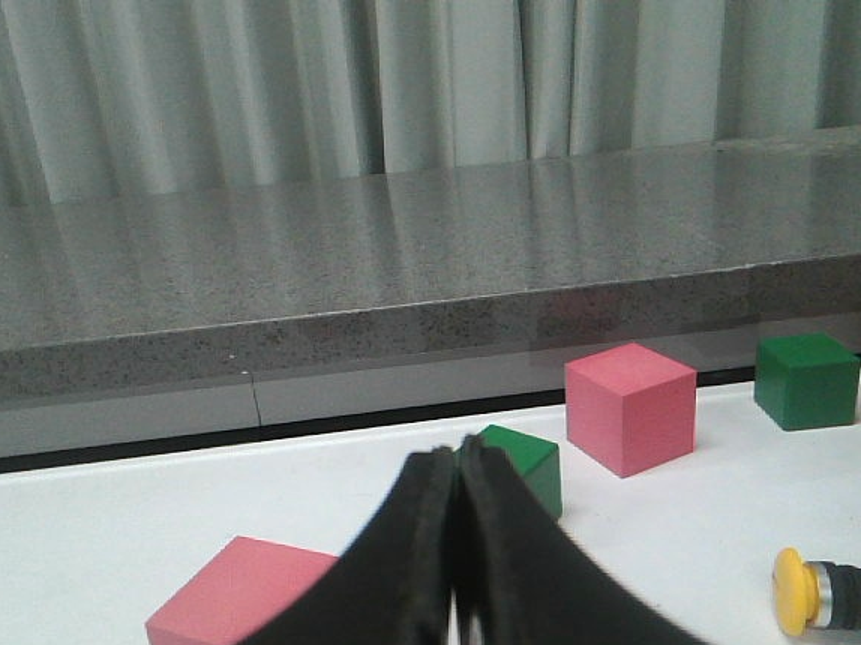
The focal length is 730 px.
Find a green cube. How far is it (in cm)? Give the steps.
Pixel: (807, 375)
Opposite edges: (807, 335), (807, 428)
Size in pixels = 428 - 335 = 93 px
True size: about 6.6 cm
Distance = focal length * true size / size in pixels = 730 * 6.6 / 93 = 51.8 cm
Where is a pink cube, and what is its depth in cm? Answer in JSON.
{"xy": [630, 396], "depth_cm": 45.2}
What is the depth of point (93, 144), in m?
1.102
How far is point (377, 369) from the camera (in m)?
0.557
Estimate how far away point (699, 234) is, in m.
0.630
